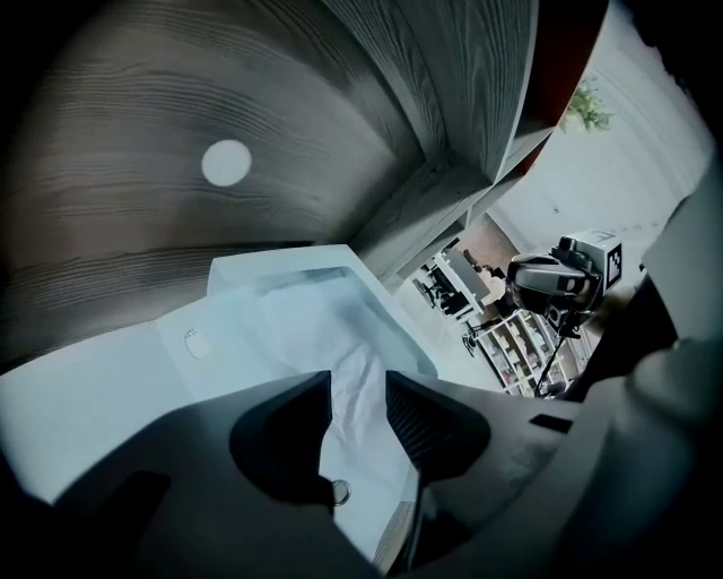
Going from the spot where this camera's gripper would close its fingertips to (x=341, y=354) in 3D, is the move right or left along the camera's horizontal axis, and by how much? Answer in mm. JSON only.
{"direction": "left", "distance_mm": 34}

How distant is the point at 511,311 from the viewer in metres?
3.50

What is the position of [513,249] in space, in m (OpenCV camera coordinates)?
(4.281, -1.159, 3.764)

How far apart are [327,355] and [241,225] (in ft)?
0.68

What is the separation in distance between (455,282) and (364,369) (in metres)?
2.51

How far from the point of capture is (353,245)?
411 mm

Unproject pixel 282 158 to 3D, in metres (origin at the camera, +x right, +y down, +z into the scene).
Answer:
(-0.086, -0.146, 0.152)

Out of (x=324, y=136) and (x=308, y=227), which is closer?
(x=324, y=136)

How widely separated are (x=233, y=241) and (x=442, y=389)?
276 mm

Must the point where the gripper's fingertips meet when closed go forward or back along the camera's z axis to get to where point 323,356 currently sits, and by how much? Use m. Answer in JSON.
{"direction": "forward", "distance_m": 0.099}

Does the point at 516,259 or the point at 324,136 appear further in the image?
the point at 516,259

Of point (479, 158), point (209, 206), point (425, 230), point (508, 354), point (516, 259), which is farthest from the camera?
point (508, 354)

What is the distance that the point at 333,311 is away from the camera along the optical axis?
267 mm

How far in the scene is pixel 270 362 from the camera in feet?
0.52

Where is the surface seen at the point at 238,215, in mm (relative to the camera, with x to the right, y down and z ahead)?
(-150, -94, 176)

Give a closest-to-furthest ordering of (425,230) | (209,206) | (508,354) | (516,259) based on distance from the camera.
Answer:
(209,206) < (516,259) < (425,230) < (508,354)

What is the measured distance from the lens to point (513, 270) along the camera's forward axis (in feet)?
0.55

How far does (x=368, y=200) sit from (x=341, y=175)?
10.0cm

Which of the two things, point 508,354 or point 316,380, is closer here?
point 316,380

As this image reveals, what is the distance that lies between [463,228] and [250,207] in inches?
22.11

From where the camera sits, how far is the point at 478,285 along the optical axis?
217.3 cm

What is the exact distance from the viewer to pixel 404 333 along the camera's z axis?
27.1 cm

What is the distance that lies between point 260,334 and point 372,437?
17.9 cm

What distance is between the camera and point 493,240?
3.99 meters

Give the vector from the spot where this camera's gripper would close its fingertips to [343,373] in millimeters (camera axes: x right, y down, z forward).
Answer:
(-29, 56, 101)

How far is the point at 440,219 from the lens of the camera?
0.30m

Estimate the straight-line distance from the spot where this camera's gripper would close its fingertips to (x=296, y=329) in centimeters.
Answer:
13.0
